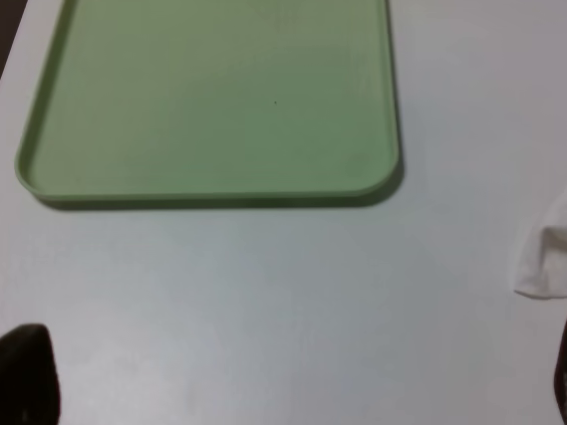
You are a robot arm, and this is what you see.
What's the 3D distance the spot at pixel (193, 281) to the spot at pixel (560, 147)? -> They're about 24.4 cm apart.
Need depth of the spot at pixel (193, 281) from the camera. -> It's about 35.5 cm away.
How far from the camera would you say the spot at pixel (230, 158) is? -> 39.0 cm or so.
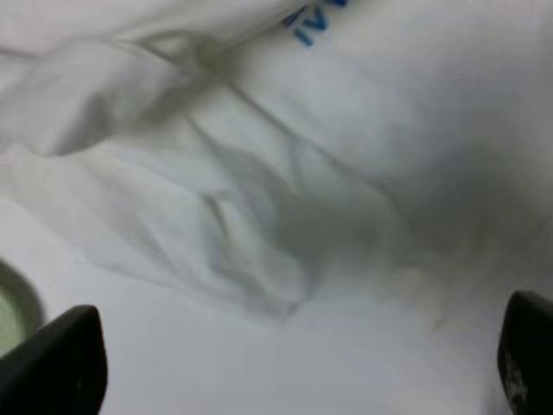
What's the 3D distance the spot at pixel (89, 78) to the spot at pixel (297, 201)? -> They're about 11.6 cm apart.
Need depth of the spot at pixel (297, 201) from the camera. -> It's about 27.1 cm away.
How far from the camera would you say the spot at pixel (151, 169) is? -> 25.1 cm or so.
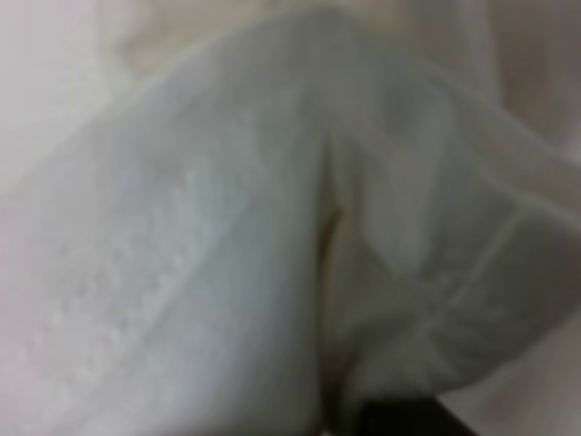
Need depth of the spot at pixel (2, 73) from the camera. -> It's about 12.5 cm away.
